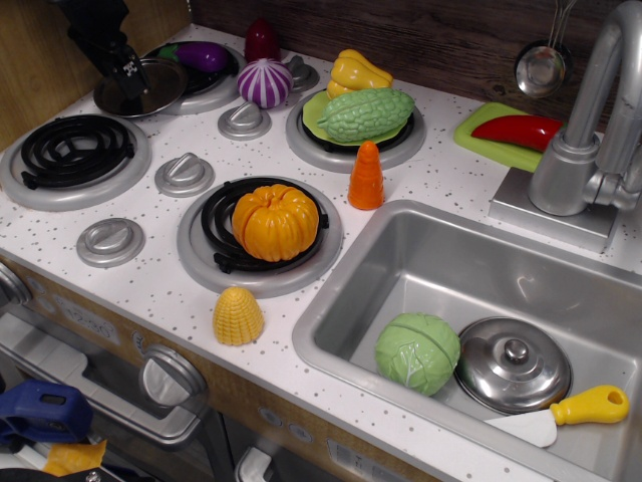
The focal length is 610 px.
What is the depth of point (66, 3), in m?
0.506
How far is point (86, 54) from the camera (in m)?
0.589
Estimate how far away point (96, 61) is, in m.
0.600
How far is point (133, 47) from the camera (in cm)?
54.1
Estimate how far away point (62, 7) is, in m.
0.520
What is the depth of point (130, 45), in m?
0.543
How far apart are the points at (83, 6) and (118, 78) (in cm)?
6.5
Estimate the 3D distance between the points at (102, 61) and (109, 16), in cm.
7.6
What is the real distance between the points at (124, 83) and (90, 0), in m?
0.074
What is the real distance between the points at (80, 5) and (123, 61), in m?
0.055
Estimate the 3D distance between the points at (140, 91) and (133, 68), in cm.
4.1
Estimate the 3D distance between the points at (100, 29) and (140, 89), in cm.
6.4
